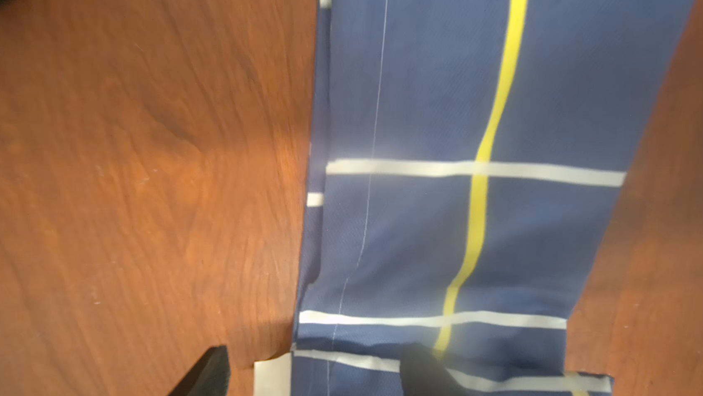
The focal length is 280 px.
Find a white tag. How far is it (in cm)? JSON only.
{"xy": [271, 372], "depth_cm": 21.5}
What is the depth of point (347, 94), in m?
0.167
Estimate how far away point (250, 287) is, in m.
0.198
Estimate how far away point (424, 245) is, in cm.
19.1
